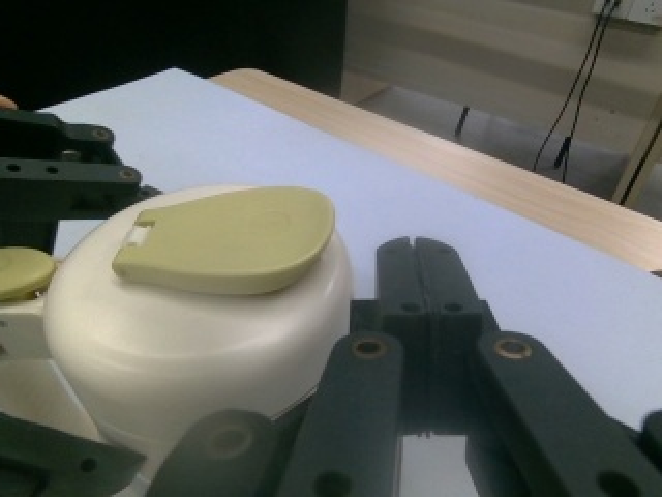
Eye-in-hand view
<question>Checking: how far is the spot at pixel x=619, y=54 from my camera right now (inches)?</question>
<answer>approximately 43.5 inches</answer>
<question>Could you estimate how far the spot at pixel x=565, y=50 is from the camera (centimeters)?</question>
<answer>approximately 117.3 centimeters</answer>
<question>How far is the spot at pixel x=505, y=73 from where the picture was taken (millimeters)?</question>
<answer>approximately 1309 millimeters</answer>
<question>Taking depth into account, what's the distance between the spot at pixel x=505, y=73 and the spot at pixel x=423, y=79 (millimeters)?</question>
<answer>approximately 285 millimeters</answer>
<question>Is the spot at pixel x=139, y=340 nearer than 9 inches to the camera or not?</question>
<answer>yes</answer>
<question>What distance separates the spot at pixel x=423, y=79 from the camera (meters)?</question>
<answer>approximately 1.492 meters</answer>
